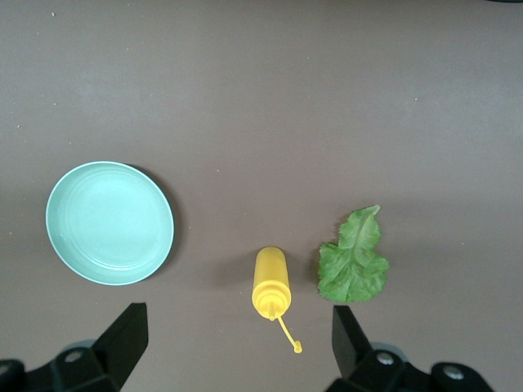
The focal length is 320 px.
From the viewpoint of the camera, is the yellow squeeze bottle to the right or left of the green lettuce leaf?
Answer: left
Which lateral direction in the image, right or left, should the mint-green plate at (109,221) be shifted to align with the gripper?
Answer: right
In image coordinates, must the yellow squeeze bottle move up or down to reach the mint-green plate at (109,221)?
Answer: up
